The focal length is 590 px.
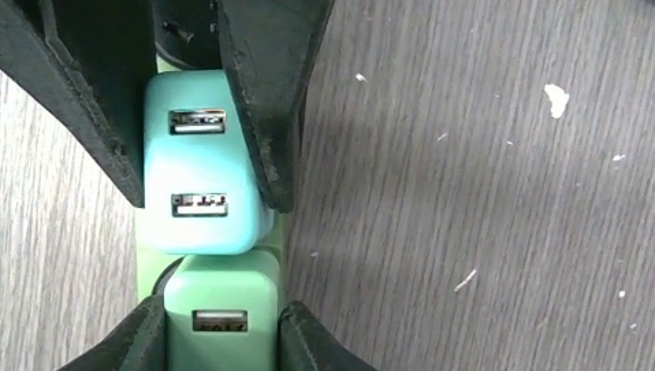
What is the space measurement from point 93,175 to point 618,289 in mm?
182

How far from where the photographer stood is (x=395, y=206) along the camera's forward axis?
205 millimetres

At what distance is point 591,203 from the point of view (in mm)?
209

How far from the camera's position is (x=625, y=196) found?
0.21 m

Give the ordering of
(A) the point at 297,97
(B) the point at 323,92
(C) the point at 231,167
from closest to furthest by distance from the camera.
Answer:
(A) the point at 297,97, (C) the point at 231,167, (B) the point at 323,92

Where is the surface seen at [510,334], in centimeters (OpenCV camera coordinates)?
(6.1, 5.1, 20.9)

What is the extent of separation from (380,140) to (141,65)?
0.10 meters

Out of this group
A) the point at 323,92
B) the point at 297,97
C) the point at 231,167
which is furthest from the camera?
the point at 323,92

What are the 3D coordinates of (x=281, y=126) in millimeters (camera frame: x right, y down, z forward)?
(-9, -10, 108)

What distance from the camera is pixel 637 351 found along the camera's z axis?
0.694 ft

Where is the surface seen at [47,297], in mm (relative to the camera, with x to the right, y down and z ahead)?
(-102, 41, 200)

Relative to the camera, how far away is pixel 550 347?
210 mm

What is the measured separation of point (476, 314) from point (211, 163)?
4.81 inches

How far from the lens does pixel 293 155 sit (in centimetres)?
11.9

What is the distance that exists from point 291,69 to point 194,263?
5.8 cm

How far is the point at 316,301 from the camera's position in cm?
20.5

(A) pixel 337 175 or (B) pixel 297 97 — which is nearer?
(B) pixel 297 97

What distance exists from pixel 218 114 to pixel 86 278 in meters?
0.11

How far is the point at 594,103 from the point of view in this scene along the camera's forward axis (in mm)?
207

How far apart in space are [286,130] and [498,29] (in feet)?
0.39

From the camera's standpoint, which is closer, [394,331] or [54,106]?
[54,106]

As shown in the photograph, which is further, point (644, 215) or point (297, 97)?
point (644, 215)

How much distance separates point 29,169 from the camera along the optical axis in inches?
7.81
